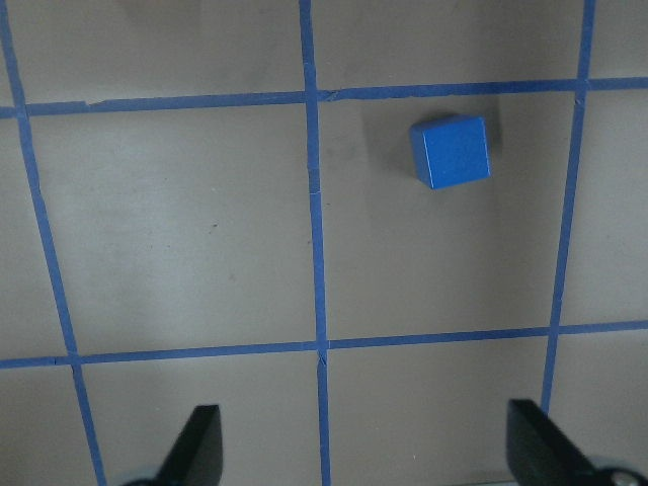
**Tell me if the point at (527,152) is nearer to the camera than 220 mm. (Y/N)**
N

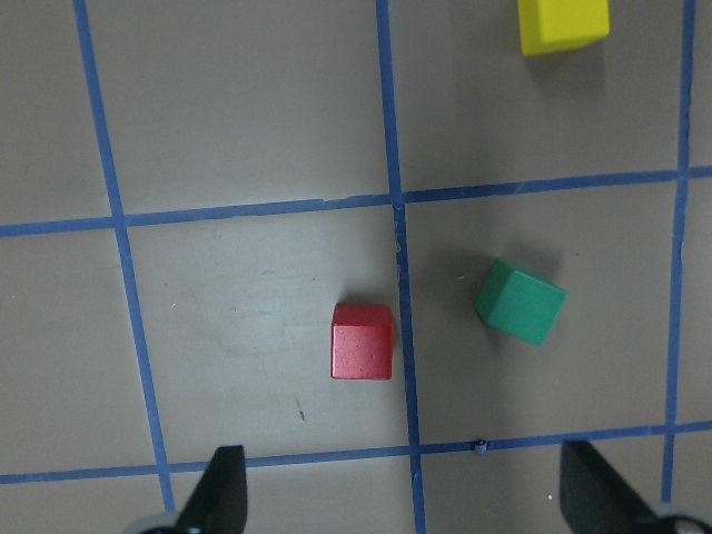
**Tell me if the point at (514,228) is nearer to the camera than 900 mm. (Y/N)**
Y

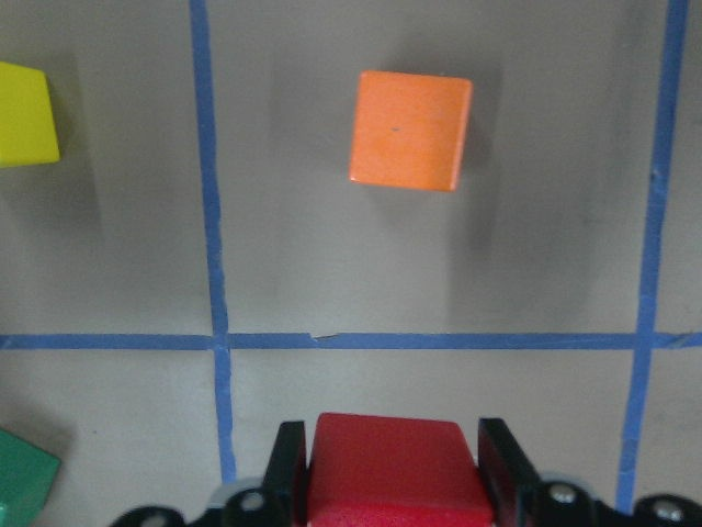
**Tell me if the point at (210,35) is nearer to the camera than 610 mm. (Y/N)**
Y

